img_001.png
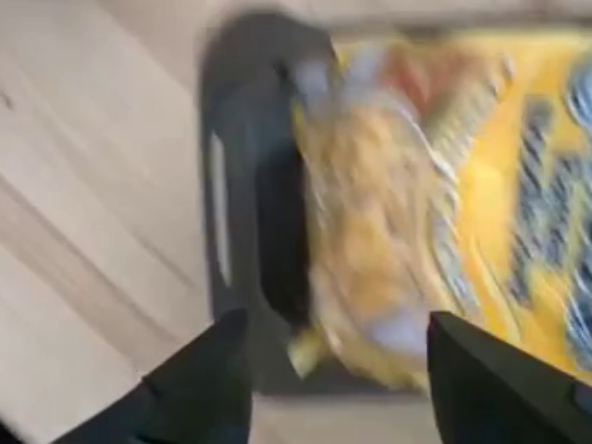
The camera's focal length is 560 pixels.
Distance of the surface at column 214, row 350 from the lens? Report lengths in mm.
84 mm.
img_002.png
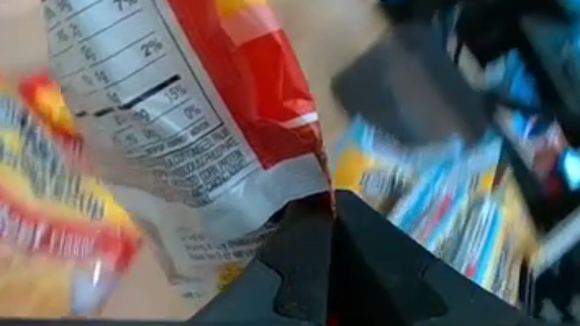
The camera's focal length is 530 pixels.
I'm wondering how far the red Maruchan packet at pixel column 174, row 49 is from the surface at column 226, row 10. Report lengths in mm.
12 mm.
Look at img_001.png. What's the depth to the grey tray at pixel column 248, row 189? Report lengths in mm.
275 mm.
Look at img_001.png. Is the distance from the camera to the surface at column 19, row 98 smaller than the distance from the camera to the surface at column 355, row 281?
No.
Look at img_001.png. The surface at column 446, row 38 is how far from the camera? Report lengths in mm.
199 mm.
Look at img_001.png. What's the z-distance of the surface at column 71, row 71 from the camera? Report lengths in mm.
274 mm.
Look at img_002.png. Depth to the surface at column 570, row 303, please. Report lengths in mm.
879 mm.
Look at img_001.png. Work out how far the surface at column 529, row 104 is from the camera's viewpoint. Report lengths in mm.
191 mm.
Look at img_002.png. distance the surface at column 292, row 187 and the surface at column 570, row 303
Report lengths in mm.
924 mm.
